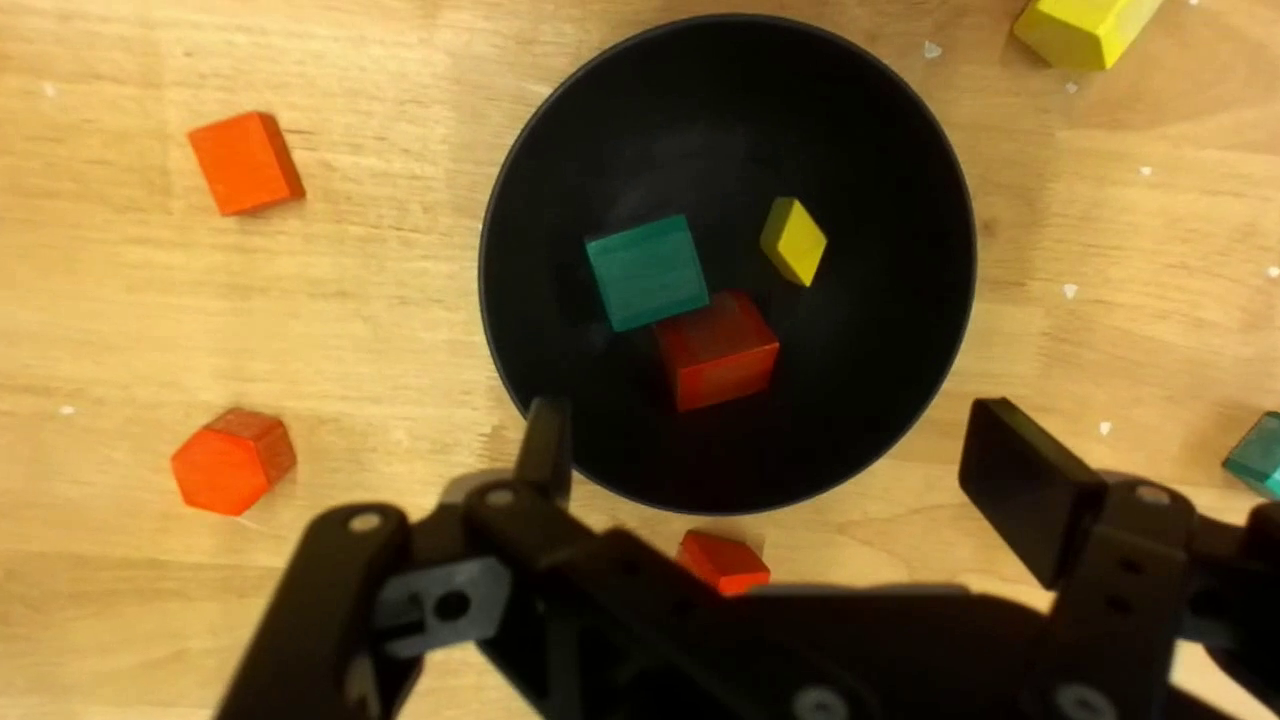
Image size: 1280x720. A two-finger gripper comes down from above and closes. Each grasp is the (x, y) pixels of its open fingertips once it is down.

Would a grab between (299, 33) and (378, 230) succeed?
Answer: No

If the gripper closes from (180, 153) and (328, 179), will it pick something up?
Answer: Yes

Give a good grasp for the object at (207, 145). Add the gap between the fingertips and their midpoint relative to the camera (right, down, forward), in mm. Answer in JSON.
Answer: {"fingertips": [[193, 184], [316, 146]], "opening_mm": 51, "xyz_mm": [-153, -79, 290]}

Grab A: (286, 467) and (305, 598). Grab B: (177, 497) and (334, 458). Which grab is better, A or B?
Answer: B

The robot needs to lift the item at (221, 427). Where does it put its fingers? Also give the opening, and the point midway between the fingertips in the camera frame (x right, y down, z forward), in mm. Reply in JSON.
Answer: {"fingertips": [[197, 400], [294, 502]], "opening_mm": 58, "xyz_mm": [-168, 37, 312]}

